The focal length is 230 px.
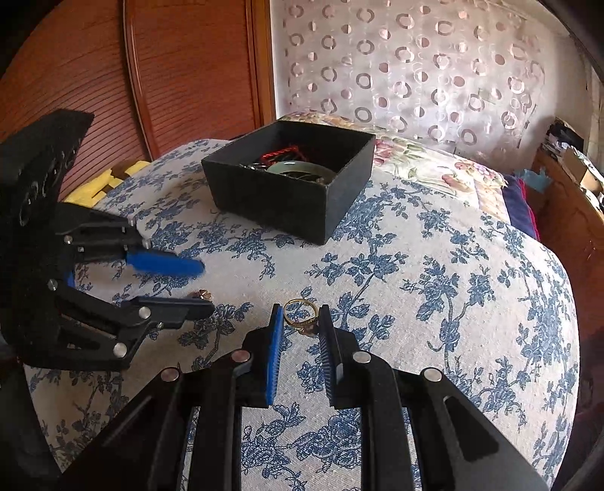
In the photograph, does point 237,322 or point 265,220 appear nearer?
point 237,322

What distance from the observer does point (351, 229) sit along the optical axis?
19.8 centimetres

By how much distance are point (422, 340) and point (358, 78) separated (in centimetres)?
209.8

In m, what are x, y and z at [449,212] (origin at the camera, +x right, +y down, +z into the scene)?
(0.160, -0.045, 0.212)

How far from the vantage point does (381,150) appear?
0.988 metres

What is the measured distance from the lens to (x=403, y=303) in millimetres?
148

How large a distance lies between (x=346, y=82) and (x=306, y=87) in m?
0.398

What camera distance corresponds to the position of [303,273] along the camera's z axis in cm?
17.0

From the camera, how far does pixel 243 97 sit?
1.048 meters

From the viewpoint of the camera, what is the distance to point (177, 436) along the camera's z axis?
0.149 ft

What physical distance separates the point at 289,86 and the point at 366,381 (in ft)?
7.935

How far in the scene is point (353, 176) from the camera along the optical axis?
0.188 m

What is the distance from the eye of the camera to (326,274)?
168 millimetres

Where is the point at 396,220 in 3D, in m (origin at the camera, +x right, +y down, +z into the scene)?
(0.090, -0.033, 0.206)

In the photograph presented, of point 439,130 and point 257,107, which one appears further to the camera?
point 439,130

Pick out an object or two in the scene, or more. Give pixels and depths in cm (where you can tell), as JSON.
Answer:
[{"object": "patterned headboard curtain", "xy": [415, 68]}, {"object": "black open box", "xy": [290, 189], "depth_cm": 16.0}, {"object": "gold ring", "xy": [300, 315]}, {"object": "wooden panel", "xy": [170, 76], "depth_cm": 62.8}]

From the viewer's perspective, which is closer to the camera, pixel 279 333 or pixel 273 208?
pixel 279 333

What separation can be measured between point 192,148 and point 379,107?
6.036 ft
